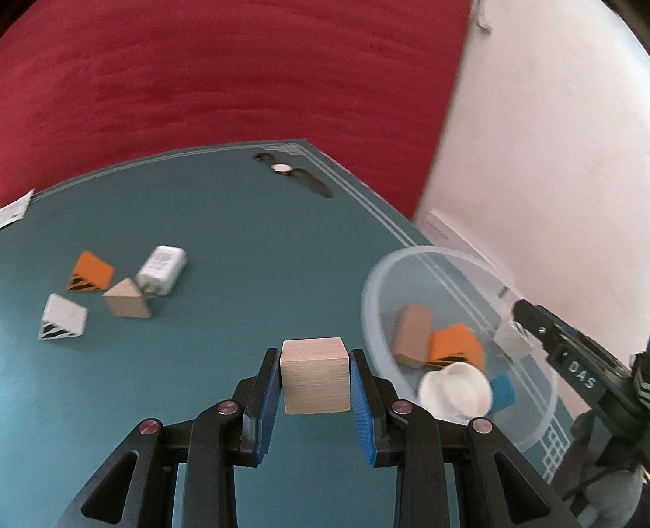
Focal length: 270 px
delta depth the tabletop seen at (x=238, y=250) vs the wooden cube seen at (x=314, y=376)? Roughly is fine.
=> Around 162 mm.
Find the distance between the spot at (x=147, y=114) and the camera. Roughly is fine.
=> Around 383 mm.
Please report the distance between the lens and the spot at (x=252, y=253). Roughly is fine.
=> Around 271 mm.
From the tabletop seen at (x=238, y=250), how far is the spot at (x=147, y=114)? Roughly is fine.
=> Around 398 mm.
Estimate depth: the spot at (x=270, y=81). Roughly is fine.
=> Around 470 mm.
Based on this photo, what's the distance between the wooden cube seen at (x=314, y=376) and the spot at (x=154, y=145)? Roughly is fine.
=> Around 552 mm.
